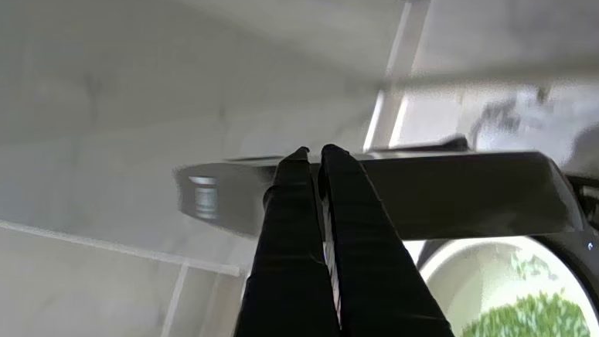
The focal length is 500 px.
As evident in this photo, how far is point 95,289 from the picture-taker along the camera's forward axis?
1238mm

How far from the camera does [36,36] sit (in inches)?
28.28

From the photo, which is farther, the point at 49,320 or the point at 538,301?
the point at 49,320

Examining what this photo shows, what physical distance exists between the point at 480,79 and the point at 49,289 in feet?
3.528

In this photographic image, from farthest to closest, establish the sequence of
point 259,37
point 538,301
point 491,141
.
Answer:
point 259,37 → point 491,141 → point 538,301

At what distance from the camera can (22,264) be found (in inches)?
45.75

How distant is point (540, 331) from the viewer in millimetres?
484

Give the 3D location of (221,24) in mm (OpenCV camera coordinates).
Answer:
(-130, -238, 829)

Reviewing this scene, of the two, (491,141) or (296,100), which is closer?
(491,141)

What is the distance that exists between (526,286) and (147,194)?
574 millimetres

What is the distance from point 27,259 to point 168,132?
0.627 metres

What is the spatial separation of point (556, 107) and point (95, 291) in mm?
1113

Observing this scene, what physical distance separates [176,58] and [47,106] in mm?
209

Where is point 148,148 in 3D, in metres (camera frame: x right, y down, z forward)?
(-0.247, -0.032, 0.802)

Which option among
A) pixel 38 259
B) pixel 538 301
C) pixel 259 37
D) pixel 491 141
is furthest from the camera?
pixel 38 259

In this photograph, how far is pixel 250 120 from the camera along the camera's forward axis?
867mm

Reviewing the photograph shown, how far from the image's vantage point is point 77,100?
751 millimetres

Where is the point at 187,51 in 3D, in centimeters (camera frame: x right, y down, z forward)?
(-18.4, -19.0, 81.2)

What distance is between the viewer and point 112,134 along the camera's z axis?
778 mm

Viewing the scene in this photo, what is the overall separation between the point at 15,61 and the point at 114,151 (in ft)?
0.616

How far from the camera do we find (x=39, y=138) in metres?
0.734

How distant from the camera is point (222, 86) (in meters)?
0.841

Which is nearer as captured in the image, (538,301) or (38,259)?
(538,301)
